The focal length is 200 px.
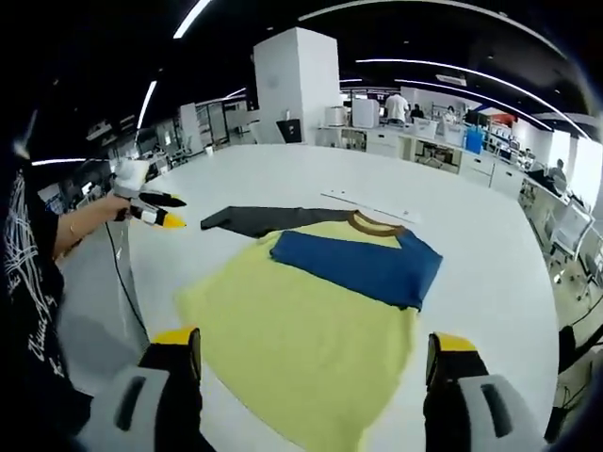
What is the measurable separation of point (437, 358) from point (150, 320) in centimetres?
40.7

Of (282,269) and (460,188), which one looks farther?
(460,188)

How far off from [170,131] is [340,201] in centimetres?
677.6

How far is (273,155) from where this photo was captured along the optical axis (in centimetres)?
107.4

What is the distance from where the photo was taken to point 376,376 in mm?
187

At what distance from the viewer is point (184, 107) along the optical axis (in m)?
4.148

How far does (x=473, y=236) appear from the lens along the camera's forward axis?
14.88 inches

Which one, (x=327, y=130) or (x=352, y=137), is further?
(x=352, y=137)

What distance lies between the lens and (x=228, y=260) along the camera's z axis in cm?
37.3

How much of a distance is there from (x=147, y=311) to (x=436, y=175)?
1.072 metres

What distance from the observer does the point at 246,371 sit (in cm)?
20.1

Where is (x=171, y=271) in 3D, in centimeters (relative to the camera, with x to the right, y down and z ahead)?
(-30.6, 6.8, 35.1)

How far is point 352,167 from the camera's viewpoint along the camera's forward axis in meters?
0.802

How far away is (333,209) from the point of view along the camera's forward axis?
50.7cm

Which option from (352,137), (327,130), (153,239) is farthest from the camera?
(352,137)

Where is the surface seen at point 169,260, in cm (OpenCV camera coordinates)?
(-33.8, 4.7, 38.3)

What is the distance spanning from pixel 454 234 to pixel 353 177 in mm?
416
